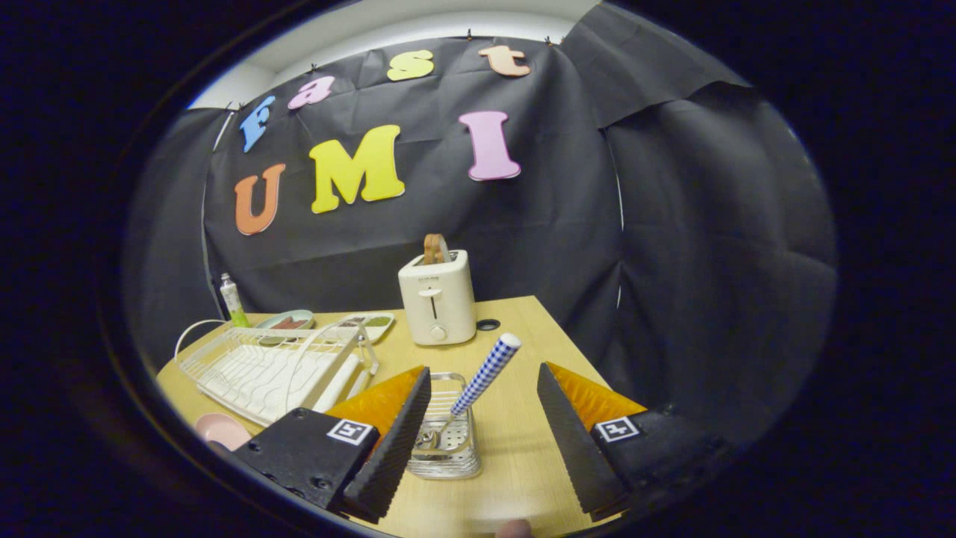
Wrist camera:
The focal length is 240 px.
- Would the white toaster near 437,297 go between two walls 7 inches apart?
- yep
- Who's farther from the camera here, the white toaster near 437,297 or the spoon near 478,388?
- the white toaster
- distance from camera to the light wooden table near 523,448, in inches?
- approximately 7 inches
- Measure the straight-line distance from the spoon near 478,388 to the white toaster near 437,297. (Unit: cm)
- approximately 27 centimeters
